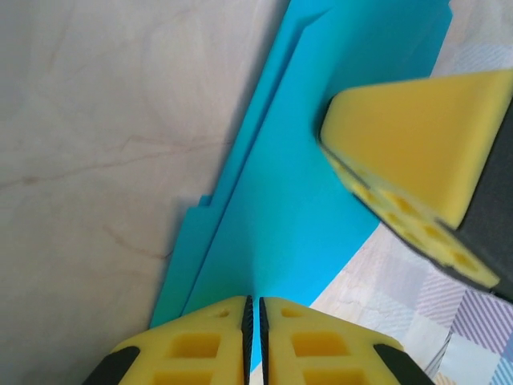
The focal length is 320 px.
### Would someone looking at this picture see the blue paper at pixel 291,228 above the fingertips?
yes

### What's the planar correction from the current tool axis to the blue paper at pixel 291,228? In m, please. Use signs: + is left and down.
(-0.011, -0.020)

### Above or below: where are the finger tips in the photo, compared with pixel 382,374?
above

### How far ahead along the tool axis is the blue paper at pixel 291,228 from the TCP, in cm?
1.5

